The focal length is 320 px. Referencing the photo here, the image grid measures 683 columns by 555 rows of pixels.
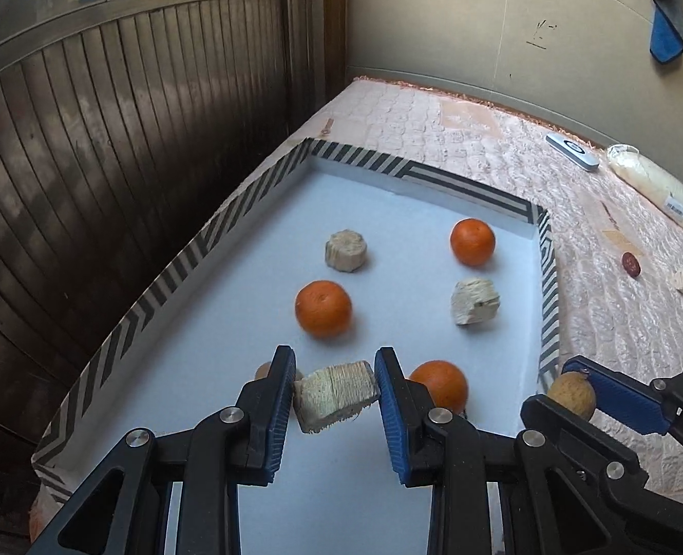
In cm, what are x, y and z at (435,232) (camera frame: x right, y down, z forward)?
(7.5, -3.6, 24.4)

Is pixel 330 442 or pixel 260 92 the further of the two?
pixel 260 92

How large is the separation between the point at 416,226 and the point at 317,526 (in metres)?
0.219

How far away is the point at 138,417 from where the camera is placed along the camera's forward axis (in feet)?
0.460

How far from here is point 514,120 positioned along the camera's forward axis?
17.96 inches

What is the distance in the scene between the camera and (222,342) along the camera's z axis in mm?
176

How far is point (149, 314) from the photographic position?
0.160 meters

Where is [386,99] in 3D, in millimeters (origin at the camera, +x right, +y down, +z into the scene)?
(76, -295, 464)

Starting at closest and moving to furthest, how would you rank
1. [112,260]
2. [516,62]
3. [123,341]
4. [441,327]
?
[123,341] → [441,327] → [112,260] → [516,62]

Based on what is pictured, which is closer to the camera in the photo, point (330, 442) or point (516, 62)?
point (330, 442)

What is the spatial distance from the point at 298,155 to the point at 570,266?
266mm

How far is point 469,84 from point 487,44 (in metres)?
0.123

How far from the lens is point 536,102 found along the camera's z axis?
23.47 inches

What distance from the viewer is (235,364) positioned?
0.168 metres

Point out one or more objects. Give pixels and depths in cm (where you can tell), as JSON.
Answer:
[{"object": "small tan fruit", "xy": [263, 372]}, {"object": "dark slatted wall", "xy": [80, 152], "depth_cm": 19.2}, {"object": "tan round fruit", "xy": [572, 394], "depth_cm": 9.1}]

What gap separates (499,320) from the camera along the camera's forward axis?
192 mm

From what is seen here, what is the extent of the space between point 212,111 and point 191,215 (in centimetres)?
14.9

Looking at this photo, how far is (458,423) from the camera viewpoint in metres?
0.075
